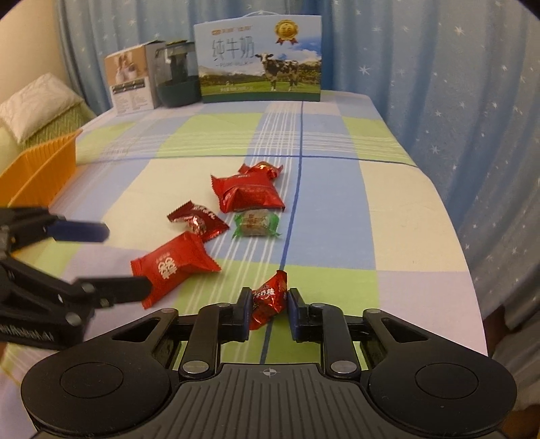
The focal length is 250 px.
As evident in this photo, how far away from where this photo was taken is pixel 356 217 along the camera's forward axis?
9.19 inches

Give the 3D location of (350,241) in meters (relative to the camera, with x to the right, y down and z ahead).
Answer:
(0.071, 0.007, 0.213)

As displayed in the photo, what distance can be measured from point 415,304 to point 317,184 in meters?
0.163

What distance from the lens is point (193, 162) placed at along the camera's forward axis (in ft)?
1.057

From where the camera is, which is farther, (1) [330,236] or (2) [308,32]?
(2) [308,32]

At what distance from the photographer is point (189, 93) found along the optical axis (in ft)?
1.668

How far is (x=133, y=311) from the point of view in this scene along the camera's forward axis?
0.561 feet

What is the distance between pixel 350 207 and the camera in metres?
0.244

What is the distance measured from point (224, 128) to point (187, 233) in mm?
262

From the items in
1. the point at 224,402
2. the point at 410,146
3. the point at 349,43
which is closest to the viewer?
the point at 224,402

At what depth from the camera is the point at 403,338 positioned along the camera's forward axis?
7.1cm

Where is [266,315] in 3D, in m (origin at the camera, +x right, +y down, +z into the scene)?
(-0.001, 0.047, 0.141)

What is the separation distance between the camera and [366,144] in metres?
0.339

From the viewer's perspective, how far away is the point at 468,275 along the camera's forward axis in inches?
6.87

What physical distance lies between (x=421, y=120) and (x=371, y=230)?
583mm

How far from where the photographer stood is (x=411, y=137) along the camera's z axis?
2.026ft

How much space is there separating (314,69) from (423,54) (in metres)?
0.328

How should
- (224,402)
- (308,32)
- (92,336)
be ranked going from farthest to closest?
(308,32) > (92,336) > (224,402)

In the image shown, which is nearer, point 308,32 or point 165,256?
point 165,256

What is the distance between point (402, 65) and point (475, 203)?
1.805ft

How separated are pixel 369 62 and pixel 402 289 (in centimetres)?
64.4

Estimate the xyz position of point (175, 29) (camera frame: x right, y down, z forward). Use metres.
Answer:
(-0.344, -0.752, 0.661)

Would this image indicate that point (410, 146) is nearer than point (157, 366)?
No
